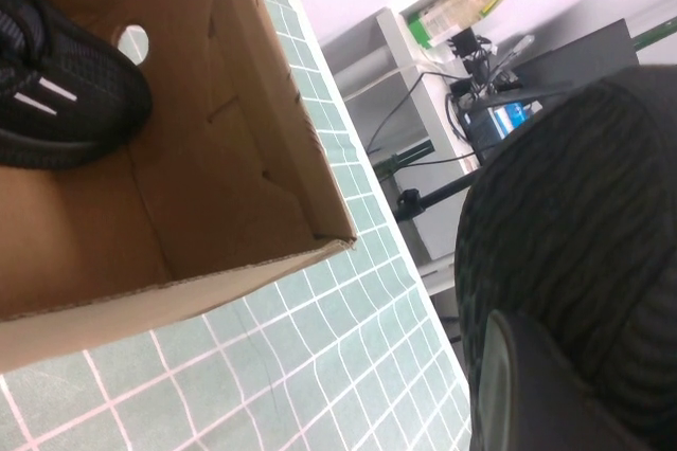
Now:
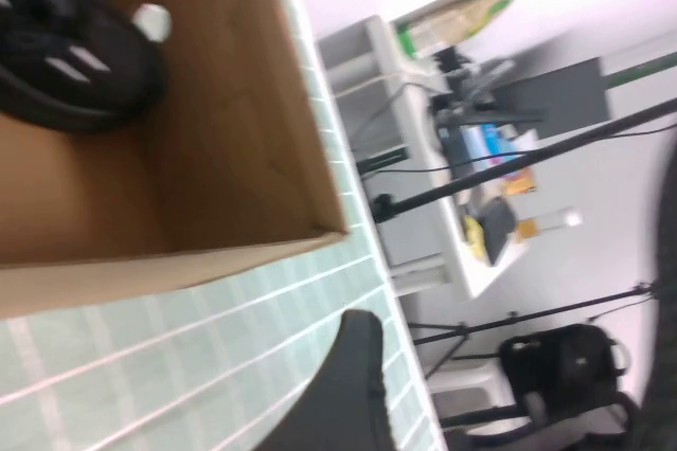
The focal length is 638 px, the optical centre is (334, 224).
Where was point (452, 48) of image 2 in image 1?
[468, 30]
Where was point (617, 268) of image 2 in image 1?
hidden
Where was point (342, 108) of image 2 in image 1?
[359, 107]
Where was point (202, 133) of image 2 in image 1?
[192, 152]
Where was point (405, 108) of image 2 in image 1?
[425, 99]
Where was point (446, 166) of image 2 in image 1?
[471, 152]
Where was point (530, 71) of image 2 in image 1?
[552, 43]
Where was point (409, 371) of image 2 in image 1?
[451, 370]
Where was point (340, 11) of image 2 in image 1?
[346, 7]
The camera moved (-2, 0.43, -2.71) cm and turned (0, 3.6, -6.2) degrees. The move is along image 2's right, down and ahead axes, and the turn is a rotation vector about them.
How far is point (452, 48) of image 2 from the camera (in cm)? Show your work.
Same point in image 1: (468, 30)
Lens distortion: small
With the camera's turn undone = (468, 30) rotated by (0, -3.6, 6.2) degrees = (447, 46)
Disparity in x = 447 − 452 = -5 px, too small to triangulate
Depth ≈ 133.3 cm
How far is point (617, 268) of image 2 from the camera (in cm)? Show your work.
Same point in image 1: hidden, so can't triangulate
Depth ≈ 203.2 cm
